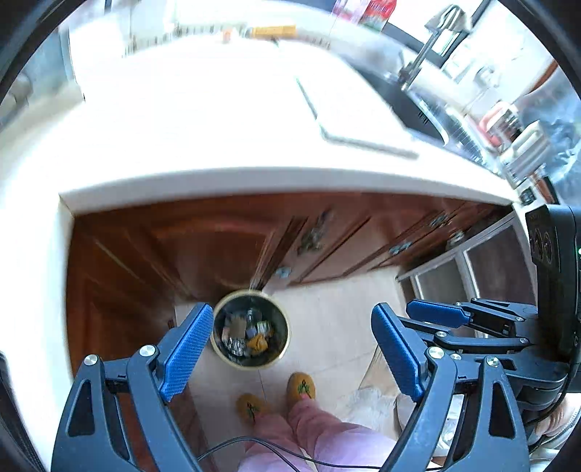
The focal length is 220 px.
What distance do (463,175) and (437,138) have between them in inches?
8.02

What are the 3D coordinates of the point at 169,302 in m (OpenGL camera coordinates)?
(-0.411, -0.195, -0.668)

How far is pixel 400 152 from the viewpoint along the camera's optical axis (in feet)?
0.825

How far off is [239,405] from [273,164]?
2.711 ft

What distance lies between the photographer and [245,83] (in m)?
0.239

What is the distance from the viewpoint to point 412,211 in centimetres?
40.4

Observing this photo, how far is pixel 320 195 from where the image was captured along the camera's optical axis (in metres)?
0.271

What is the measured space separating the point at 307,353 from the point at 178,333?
33.41 inches

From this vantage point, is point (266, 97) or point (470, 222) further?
point (470, 222)

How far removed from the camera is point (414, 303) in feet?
0.555

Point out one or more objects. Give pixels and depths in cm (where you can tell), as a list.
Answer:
- flat white board [356,113]: 25.6 cm
- pale floor [338,320]: 91.4 cm
- tap [432,44]
- white counter [225,120]: 19.6 cm
- round trash can [251,329]: 74.5 cm

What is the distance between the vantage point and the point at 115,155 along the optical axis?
0.147 meters

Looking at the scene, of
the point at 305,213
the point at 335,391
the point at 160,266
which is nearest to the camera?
the point at 305,213

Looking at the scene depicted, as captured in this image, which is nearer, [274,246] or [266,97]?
[266,97]

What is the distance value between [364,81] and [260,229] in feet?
1.207

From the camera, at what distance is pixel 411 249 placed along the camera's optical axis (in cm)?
78.1

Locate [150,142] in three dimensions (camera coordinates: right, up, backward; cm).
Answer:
(-12.9, 9.5, -16.2)

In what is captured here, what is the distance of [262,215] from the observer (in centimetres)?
29.0
